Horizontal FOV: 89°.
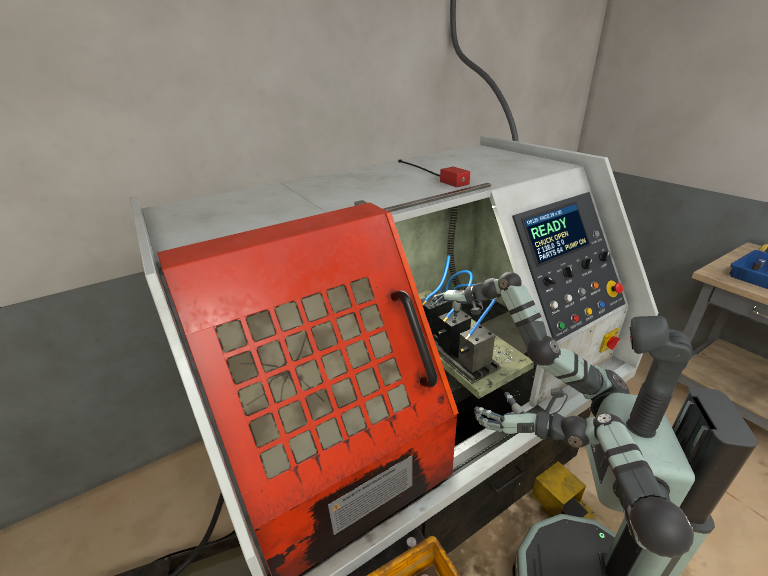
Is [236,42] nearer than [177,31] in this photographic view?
No

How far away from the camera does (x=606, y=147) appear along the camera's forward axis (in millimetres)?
2951

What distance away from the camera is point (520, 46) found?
2.432 metres

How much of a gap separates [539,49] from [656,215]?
4.619ft

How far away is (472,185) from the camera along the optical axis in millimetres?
1444

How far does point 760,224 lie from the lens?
2326mm

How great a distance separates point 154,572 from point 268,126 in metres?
2.000

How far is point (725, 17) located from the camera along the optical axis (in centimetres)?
219.1

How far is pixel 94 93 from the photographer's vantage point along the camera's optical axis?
1.482 metres

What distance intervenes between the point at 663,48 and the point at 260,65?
2.473 metres

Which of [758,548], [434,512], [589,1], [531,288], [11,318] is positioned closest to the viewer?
[434,512]

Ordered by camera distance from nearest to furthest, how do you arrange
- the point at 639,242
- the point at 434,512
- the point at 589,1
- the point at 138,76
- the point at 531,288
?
the point at 434,512 → the point at 531,288 → the point at 138,76 → the point at 589,1 → the point at 639,242

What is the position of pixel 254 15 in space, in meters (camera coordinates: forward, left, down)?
(1.645, 0.541, -1.139)

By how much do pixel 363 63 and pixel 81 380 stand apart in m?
2.064

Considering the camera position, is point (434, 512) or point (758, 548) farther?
point (758, 548)

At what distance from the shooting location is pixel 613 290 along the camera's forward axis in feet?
5.142

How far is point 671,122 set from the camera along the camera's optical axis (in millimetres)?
2554

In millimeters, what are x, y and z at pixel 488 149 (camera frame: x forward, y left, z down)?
(1957, -520, -689)

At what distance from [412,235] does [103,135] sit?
138.4cm

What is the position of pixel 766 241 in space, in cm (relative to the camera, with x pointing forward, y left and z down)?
(232.6, -226.1, -27.5)

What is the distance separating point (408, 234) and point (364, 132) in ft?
2.024

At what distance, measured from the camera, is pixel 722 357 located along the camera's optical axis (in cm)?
247.9

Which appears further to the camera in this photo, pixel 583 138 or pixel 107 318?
pixel 583 138
